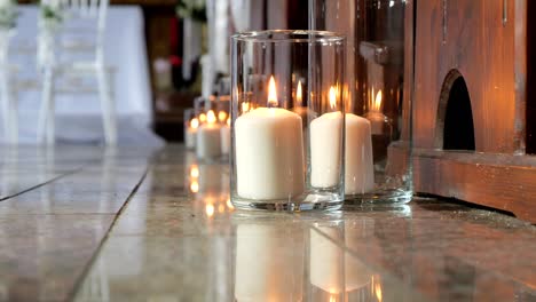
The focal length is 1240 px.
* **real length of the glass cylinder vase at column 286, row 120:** 0.19 m
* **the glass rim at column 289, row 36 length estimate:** 0.12 m
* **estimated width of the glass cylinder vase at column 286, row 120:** 0.12 m
